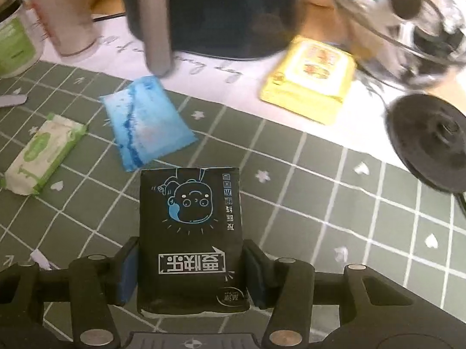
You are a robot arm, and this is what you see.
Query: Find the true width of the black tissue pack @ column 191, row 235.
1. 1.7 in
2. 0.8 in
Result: 1
